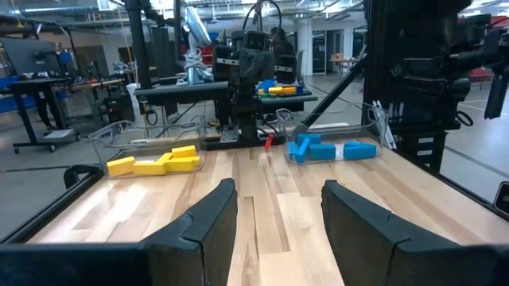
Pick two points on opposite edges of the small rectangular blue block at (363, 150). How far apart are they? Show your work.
True size ≈ 7.8 cm
Edges: (344, 153), (375, 149)
Apparent size = sqrt((375 - 344)^2 + (153 - 149)^2) = 31 px
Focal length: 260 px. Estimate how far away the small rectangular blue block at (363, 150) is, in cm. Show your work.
Distance from the camera = focal length * true size / apparent size = 260 * 7.8 / 31 = 65.4 cm
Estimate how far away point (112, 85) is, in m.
4.858
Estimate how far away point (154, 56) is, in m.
1.364
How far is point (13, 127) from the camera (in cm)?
485.6
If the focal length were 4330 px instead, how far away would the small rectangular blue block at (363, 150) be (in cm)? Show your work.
Distance from the camera = focal length * true size / apparent size = 4330 * 7.8 / 31 = 1089.5 cm
